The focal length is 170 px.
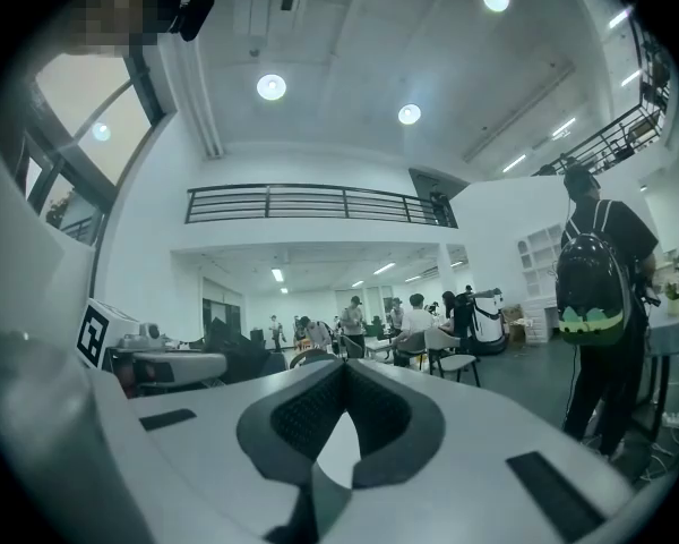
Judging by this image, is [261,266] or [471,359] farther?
[261,266]

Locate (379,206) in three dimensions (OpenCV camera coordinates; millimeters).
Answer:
(905, -1478, 3683)

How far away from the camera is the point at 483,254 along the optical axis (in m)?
3.384

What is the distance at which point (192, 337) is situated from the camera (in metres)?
2.797

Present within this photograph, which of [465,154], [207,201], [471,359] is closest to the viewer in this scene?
[471,359]

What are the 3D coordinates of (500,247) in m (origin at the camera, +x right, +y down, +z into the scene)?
(3.572, -0.550, 2.922)

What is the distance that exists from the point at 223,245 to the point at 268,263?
1.635 metres

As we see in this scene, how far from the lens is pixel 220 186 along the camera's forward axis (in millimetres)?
2913

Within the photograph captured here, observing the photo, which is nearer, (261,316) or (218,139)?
(218,139)

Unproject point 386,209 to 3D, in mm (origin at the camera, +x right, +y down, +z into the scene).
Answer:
(1080, -1456, 3746)

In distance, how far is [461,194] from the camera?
3843 millimetres

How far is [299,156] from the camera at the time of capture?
11.977ft

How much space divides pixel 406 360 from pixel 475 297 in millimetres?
1691

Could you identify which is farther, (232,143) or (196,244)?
(232,143)

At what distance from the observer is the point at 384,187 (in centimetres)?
402.6

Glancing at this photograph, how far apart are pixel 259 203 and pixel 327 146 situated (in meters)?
2.299

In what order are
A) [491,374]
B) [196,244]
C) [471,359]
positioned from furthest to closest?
[196,244] → [491,374] → [471,359]

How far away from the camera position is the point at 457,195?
395.2 centimetres

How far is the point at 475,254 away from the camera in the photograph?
11.841 feet

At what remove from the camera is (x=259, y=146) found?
335.9cm

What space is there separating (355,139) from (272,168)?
2.344 meters

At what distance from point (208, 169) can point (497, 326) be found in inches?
264.08

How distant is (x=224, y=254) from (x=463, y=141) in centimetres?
814.7
